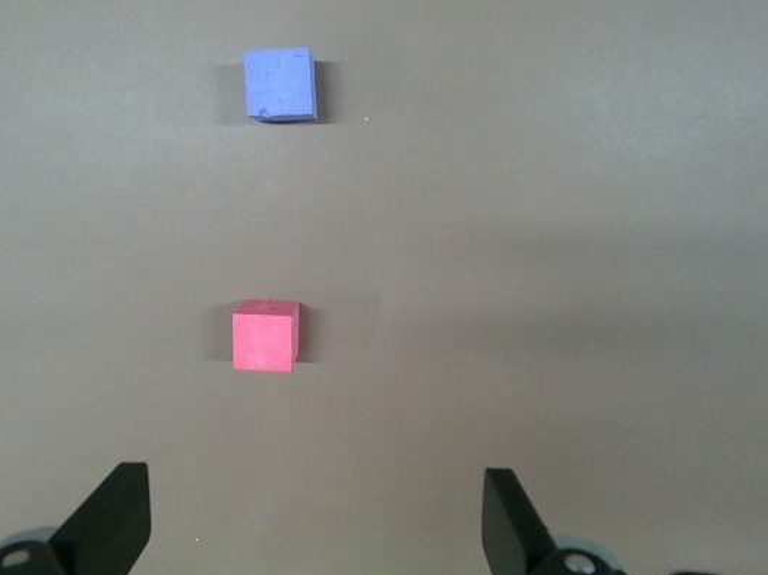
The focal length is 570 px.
After exchanging the two side halves of this picture, would the left half contain the pinkish-red block at <265, 329>? Format: JSON
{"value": "no"}

Does a band rising from the image's bottom edge touch the pinkish-red block at <265, 329> before it touches the purple-blue block at <278, 75>? Format: JSON
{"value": "yes"}

